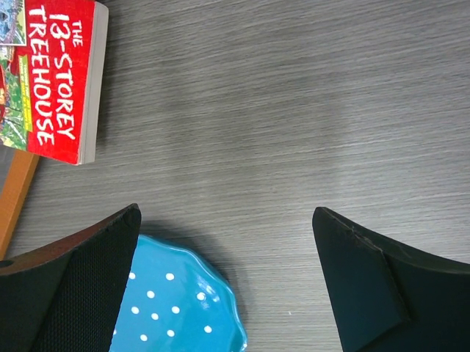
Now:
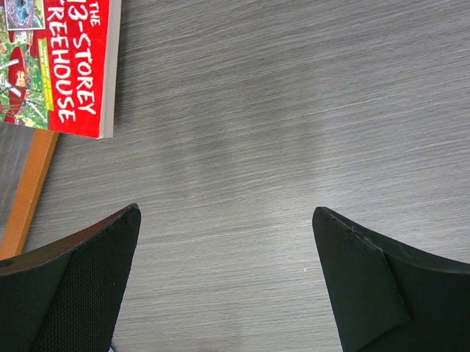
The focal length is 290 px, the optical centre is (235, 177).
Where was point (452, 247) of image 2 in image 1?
hidden
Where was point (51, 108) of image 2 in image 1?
[30, 129]
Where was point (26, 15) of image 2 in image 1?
[8, 29]
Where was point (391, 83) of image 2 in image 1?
[397, 124]
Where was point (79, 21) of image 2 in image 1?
[61, 40]
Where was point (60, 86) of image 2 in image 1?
[40, 106]
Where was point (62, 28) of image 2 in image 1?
[43, 46]
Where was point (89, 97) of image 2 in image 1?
[68, 121]
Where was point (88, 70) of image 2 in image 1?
[68, 93]
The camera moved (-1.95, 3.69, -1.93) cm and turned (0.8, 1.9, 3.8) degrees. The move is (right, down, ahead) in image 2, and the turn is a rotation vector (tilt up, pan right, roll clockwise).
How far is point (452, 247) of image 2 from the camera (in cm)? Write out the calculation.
Match in image 1: hidden, so can't triangulate
Depth ≈ 27.4 cm
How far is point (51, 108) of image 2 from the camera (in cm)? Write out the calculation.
Match in image 1: (30, 129)
Lens distortion: small
Corrected for the turn = (30, 129) rotated by (-0.8, -1.9, -3.8) degrees = (13, 146)
Parallax in x = 13 − 51 = -38 px
Pixels from centre = 13 − 235 = -222 px
Depth = (focal length × move right − pixels from centre × move ahead) / parallax = (290 × (-1.95) − (-222) × (-1.93)) / (-38) = (-565.5 − 428.46) / (-38) = -993.96 / (-38) = 26.2 cm
